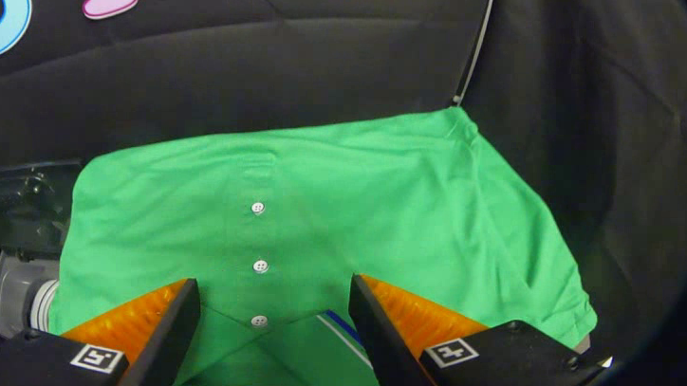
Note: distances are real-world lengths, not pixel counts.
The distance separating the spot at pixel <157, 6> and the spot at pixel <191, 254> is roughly 20.3 inches.
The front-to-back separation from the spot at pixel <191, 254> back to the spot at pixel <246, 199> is 1.4 inches.
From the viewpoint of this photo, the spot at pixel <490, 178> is 9.8 inches away.
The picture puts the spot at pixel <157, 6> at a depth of 14.9 inches.
